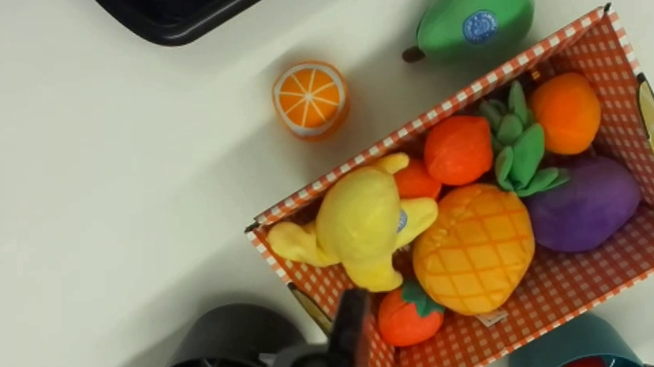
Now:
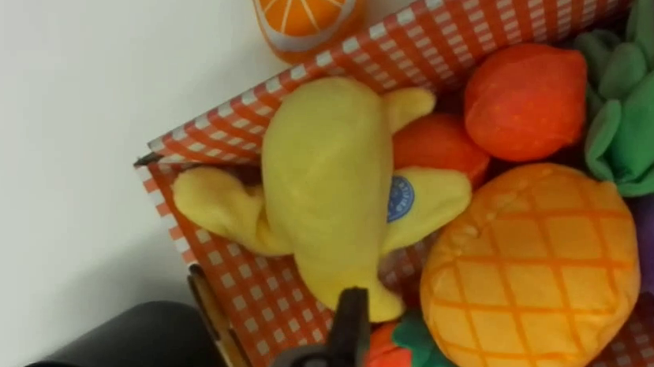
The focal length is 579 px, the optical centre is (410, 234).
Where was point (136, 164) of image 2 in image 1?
[246, 231]
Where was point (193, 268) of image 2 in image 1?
[290, 284]
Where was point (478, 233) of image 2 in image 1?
[448, 232]
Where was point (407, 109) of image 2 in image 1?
[395, 167]
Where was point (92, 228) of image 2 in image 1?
[159, 264]
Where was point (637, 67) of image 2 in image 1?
[517, 127]
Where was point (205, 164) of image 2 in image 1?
[279, 221]
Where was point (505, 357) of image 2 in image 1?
[473, 296]
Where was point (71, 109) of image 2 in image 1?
[130, 184]
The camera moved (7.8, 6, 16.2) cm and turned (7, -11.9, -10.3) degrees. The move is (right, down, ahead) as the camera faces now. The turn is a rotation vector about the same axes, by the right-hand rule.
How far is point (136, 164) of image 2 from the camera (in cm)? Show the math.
Same point in image 1: (246, 231)
Lens distortion: small
With the camera's turn undone = (246, 231) rotated by (-7, 11.9, 10.3) degrees = (366, 283)
Shift in x = 366 - 136 = 230 px
Pixels from centre = 366 - 410 = -44 px
Depth = (focal length × move right - pixels from centre × move ahead) / shift = (579 × 7.8 - (-44) × 16.2) / 230 = (4516.2 - (-712.8)) / 230 = 5229 / 230 = 22.7 cm
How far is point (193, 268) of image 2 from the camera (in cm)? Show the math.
Same point in image 1: (290, 284)
Lens distortion: small
With the camera's turn undone = (290, 284) rotated by (-7, 11.9, 10.3) degrees = (397, 343)
Shift in x = 397 - 193 = 204 px
Pixels from centre = 397 - 410 = -13 px
Depth = (focal length × move right - pixels from centre × move ahead) / shift = (579 × 7.8 - (-13) × 16.2) / 204 = (4516.2 - (-210.6)) / 204 = 4726.8 / 204 = 23.2 cm
